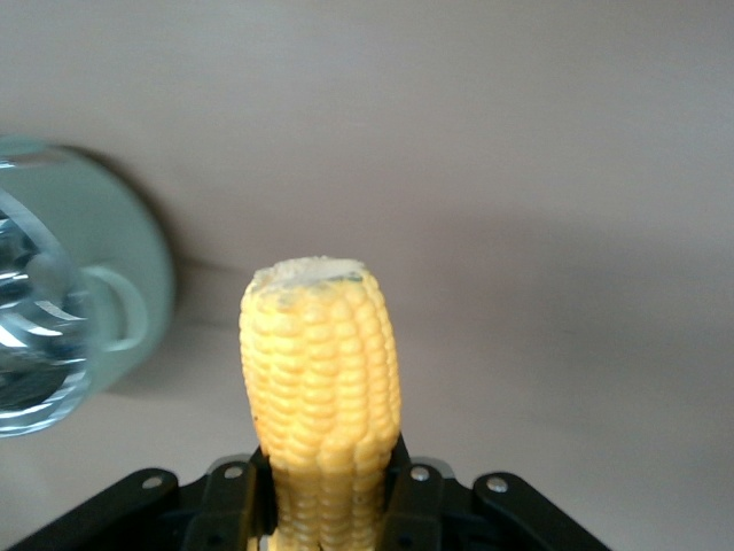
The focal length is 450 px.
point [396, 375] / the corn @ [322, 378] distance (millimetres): 23
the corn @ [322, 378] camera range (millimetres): 116
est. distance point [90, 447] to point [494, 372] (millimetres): 503
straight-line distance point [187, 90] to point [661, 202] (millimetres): 432
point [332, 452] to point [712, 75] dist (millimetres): 419
